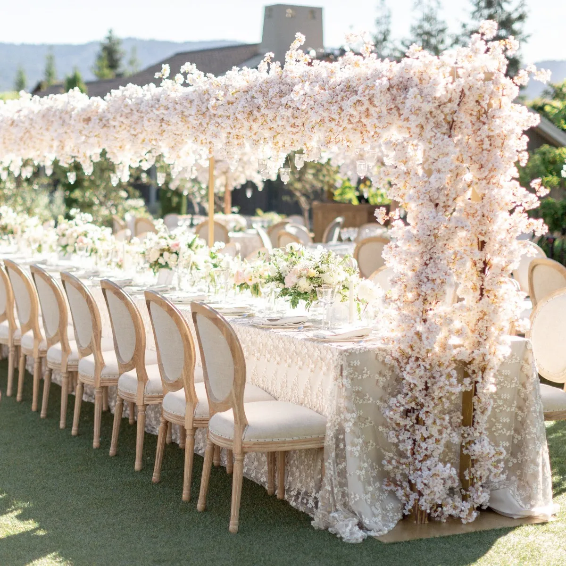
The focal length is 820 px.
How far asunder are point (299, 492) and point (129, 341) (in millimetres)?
1374

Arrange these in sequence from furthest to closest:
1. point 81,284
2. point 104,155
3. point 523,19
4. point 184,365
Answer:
point 523,19 → point 104,155 → point 81,284 → point 184,365

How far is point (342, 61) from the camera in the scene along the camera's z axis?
4.27 m

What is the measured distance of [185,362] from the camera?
169 inches

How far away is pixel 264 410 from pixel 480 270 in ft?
4.07

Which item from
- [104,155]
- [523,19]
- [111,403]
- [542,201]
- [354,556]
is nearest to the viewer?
[354,556]

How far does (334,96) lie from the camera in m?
4.23

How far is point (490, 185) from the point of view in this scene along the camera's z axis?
384cm

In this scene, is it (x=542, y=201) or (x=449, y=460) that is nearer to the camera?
(x=449, y=460)

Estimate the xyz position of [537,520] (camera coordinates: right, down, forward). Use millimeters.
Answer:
(1256, 1172, 4062)

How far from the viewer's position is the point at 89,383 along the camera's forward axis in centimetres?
522

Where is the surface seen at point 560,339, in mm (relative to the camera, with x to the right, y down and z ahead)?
(1583, 322, 4711)

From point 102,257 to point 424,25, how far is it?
1065 inches

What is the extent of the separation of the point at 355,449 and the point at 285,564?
0.62m

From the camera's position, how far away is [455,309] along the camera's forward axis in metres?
3.92

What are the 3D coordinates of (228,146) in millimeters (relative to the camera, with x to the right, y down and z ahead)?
(-348, -873, 5273)

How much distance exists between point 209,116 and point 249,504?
246cm

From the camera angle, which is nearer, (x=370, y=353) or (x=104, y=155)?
(x=370, y=353)

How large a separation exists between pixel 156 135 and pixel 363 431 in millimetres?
2849

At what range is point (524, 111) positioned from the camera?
150 inches

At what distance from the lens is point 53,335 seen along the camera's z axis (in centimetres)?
571

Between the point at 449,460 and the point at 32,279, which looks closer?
the point at 449,460

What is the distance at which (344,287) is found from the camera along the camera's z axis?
15.2 feet
